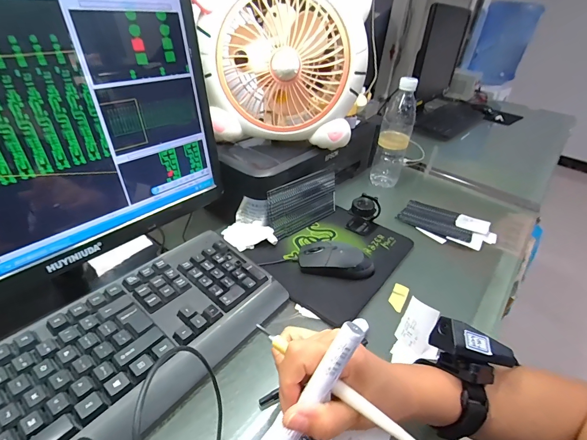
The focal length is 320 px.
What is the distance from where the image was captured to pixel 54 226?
571mm

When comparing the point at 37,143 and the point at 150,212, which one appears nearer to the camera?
the point at 37,143

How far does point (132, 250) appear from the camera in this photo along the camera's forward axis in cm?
68.4

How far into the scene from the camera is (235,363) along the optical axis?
1.147 feet

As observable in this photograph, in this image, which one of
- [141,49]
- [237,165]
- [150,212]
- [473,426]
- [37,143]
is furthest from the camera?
[237,165]

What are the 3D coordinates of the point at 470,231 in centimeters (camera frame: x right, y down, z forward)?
(33.4, 2.1, 59.6)

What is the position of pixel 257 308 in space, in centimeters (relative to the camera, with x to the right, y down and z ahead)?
(-4.5, 11.0, 39.3)

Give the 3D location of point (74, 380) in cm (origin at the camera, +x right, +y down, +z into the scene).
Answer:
(-20.1, 14.6, 28.8)

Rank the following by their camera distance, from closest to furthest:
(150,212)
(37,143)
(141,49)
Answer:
(37,143) < (141,49) < (150,212)

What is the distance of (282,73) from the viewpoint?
1.477 ft

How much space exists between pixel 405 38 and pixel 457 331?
5.756 feet

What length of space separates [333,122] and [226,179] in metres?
0.20

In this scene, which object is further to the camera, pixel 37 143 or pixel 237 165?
pixel 237 165

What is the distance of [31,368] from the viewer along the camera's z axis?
0.946 feet

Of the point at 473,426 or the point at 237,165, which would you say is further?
the point at 237,165

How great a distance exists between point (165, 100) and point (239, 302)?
0.27 m

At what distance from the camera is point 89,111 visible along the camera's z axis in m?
0.33

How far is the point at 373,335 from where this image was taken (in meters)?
0.39

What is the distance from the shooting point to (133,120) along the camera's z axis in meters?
0.37

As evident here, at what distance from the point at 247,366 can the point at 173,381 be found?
7.6 cm

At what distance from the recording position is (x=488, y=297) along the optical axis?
0.47 m

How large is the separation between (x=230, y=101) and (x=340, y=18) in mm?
197

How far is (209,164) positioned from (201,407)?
31.5cm
